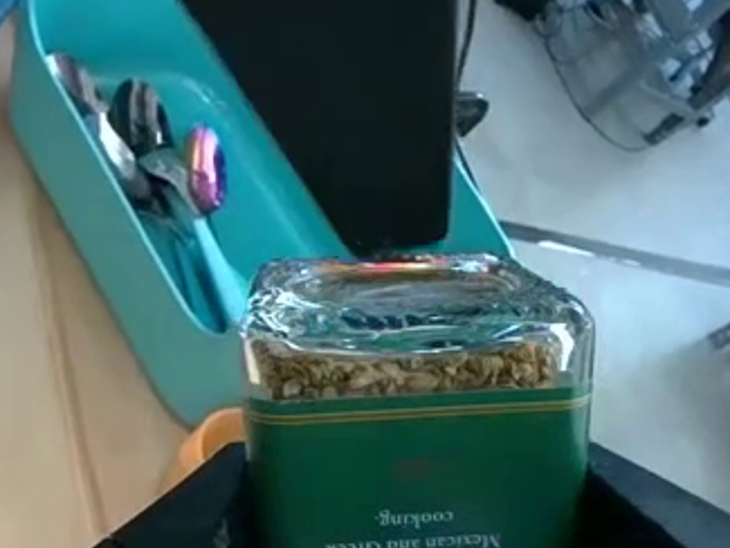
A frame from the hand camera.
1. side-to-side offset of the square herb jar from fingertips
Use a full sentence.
The left/right displacement of the square herb jar relative to the tool tip is 0.3 centimeters to the left.
